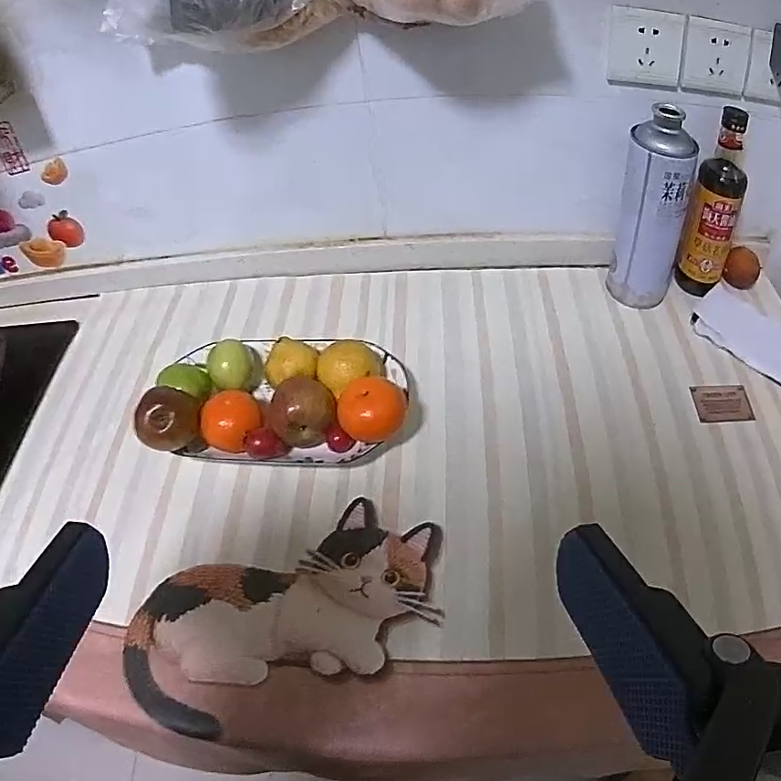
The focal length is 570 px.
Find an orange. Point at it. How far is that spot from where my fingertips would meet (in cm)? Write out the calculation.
Where the fingertips would meet: pixel (335, 524), depth ~ 12.9 cm
Orange: pixel (371, 405), depth ~ 49.7 cm
Forward = object depth - fingertip depth = 49.7 - 12.9 = 36.8 cm
Right of the fingertips ~ 3.5 cm
Down from the fingertips ~ -0.4 cm
Total distance = sqrt(forward**2 + right**2 + down**2) = sqrt(36.8**2 + 3.5**2 + (-0.4)**2) = 37.0 cm
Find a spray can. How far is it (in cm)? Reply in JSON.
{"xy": [661, 154], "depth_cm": 47.2}
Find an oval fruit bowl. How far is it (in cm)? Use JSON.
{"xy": [316, 455], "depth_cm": 53.6}
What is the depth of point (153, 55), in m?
0.53
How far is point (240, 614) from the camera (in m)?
0.45
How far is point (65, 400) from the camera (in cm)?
66.3
